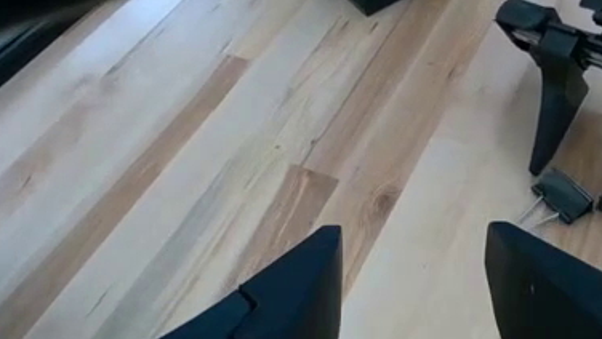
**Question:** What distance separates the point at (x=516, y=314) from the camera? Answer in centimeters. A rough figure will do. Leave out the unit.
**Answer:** 8

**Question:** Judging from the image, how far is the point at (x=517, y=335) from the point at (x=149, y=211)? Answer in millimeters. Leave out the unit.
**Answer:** 334

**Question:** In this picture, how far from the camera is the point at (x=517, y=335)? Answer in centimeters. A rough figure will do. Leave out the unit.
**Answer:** 8

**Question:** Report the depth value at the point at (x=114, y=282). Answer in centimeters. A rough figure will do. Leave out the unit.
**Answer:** 36

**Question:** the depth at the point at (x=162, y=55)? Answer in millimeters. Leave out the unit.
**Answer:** 497

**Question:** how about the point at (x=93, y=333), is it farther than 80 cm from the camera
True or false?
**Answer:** False

